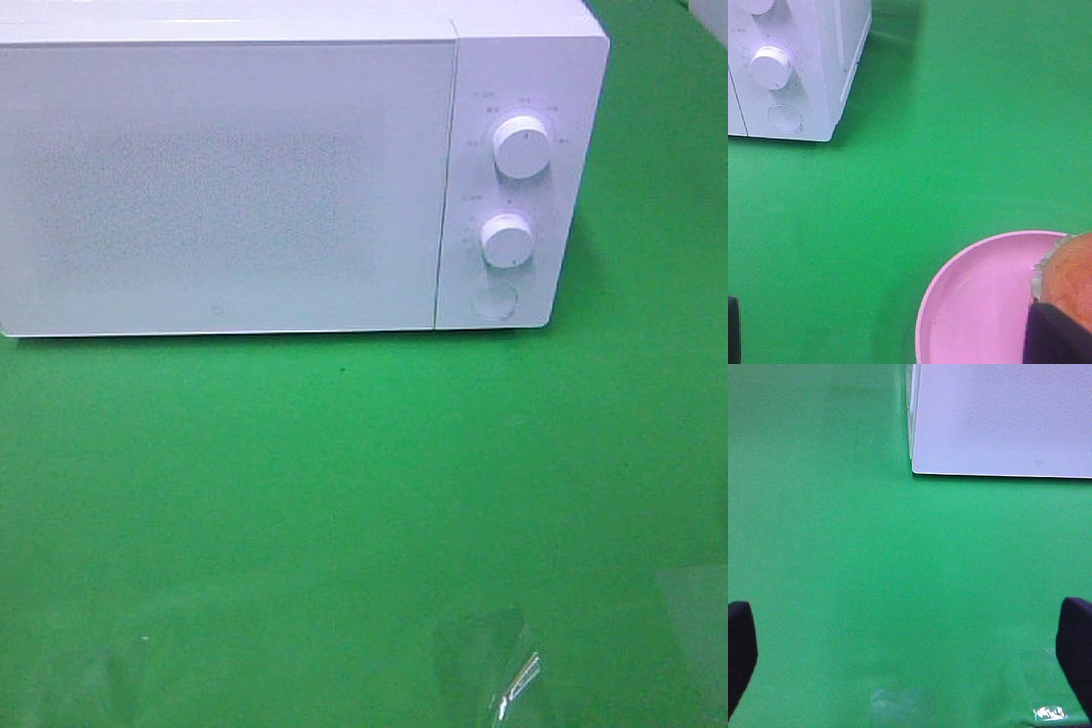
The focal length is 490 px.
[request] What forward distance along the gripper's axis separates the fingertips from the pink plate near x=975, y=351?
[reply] Approx. 8.2 in.
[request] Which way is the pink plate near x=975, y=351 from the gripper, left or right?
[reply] Right.
